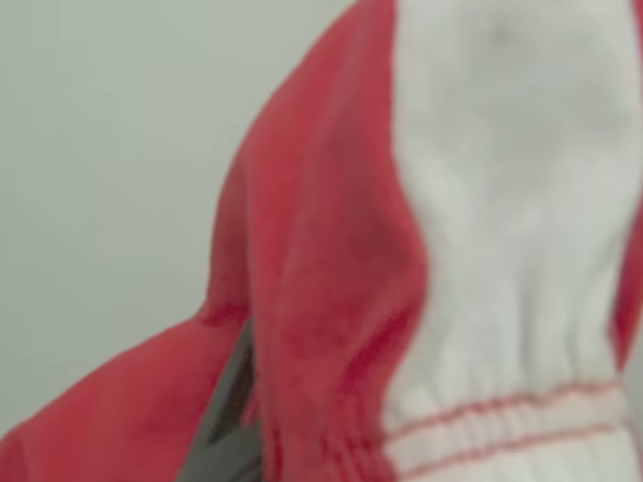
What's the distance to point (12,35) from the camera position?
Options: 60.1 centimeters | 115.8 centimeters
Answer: 60.1 centimeters
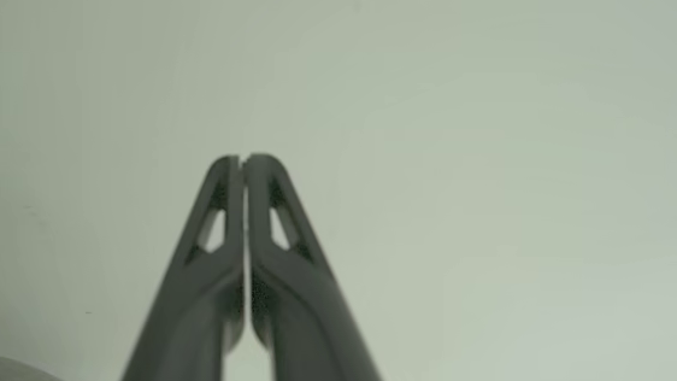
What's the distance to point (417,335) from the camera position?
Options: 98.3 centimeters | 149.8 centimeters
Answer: 98.3 centimeters
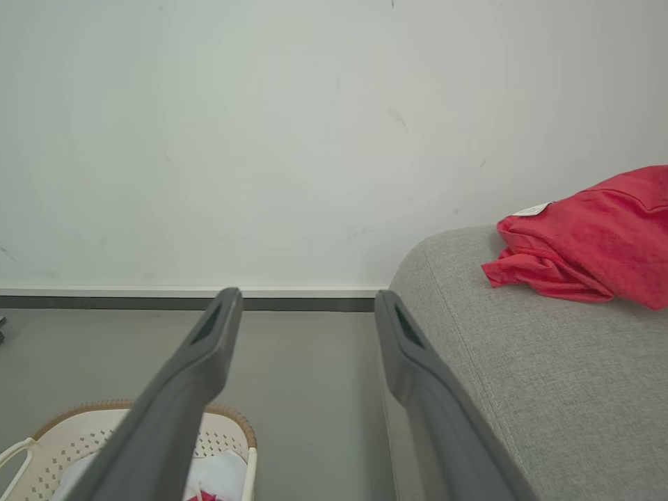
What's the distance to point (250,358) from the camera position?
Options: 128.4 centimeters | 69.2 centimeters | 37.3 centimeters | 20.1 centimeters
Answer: 69.2 centimeters
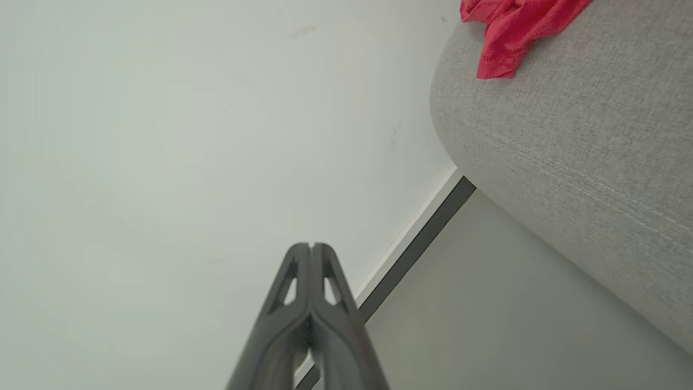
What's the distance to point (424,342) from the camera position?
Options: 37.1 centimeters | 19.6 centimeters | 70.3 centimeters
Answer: 70.3 centimeters
